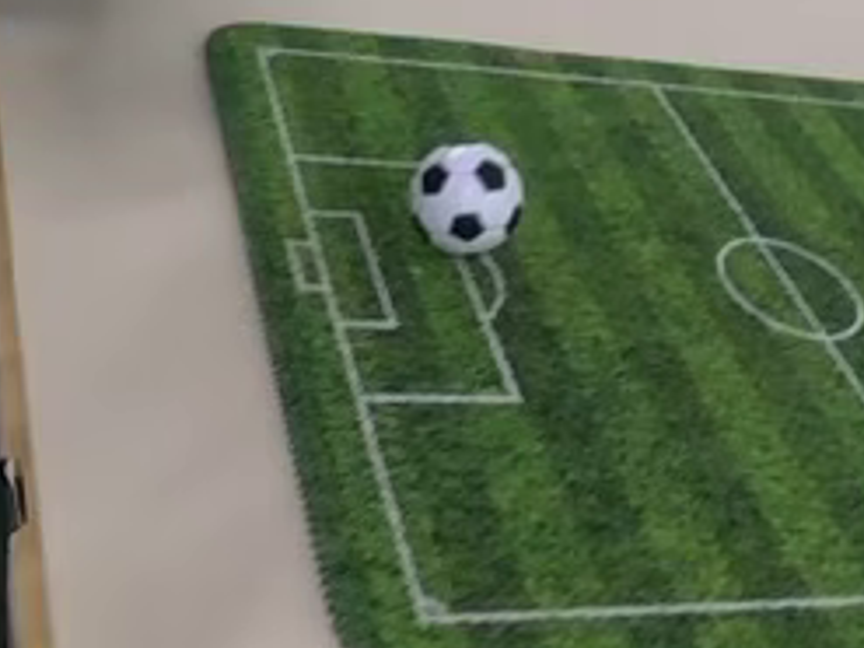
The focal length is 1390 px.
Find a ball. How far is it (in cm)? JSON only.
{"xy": [466, 190], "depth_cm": 26.9}
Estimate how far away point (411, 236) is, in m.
0.282
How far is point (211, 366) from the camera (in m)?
0.239
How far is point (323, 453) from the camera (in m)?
0.226
